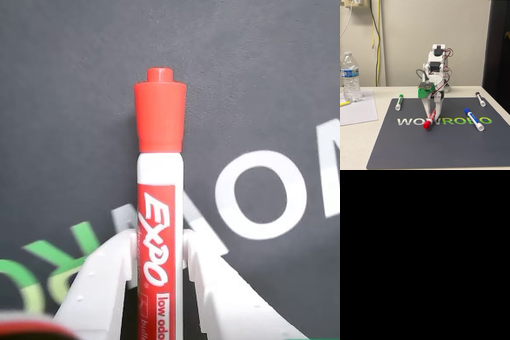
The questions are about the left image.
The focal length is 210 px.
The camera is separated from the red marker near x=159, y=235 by 8.8 centimetres.
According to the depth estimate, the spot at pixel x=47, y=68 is 10.4 centimetres from the camera.
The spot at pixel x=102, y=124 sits 10.5 centimetres from the camera.
